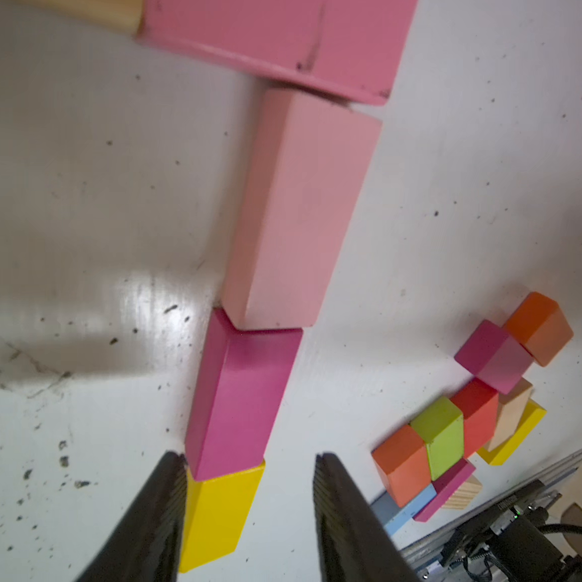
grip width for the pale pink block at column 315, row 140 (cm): 3.1
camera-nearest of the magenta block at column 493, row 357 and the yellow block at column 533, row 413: magenta block
